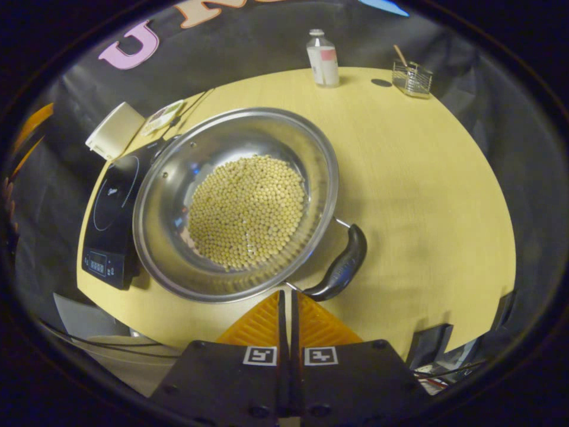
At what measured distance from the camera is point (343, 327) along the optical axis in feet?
0.285

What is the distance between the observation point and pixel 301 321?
9.8 cm

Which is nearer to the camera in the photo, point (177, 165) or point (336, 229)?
point (336, 229)

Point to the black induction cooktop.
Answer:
(111, 213)

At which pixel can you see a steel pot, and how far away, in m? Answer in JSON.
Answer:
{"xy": [236, 201], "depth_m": 0.269}

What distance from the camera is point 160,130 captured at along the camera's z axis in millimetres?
451

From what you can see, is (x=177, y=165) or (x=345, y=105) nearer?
(x=177, y=165)

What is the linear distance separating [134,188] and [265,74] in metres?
0.547

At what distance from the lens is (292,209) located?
247 millimetres

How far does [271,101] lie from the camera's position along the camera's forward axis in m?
0.383

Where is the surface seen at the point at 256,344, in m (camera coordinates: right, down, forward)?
(-0.014, 0.074, 0.074)

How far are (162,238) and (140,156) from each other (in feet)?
0.806

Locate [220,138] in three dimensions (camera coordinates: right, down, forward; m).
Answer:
(-0.103, -0.136, 0.272)

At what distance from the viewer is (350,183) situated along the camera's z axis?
0.832 ft

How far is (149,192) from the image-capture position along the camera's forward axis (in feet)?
0.799

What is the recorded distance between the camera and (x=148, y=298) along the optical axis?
25.2 cm

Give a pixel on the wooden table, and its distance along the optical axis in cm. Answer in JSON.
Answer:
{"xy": [416, 178], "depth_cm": 23.2}

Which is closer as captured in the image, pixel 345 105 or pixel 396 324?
pixel 396 324

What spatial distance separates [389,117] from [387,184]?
0.186m

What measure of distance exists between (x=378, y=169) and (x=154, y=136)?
1.995ft
